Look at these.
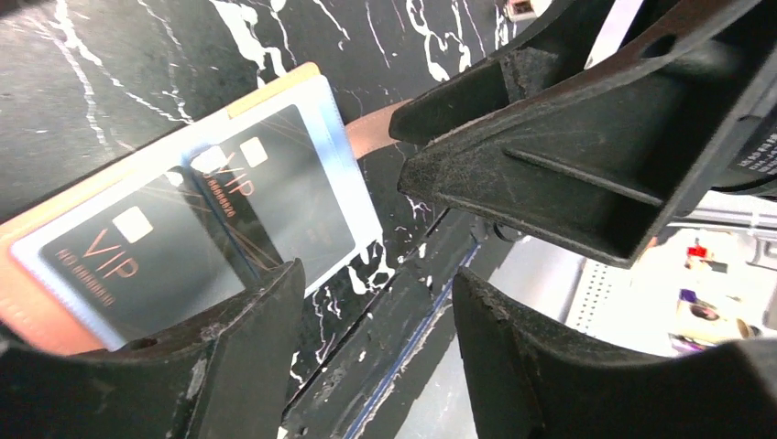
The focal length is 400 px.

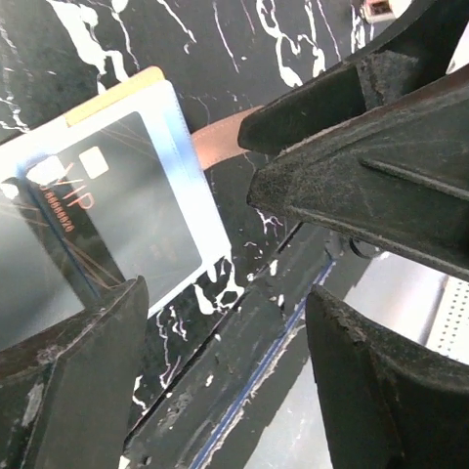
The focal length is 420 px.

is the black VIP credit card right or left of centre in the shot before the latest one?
left

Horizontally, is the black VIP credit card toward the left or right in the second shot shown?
left

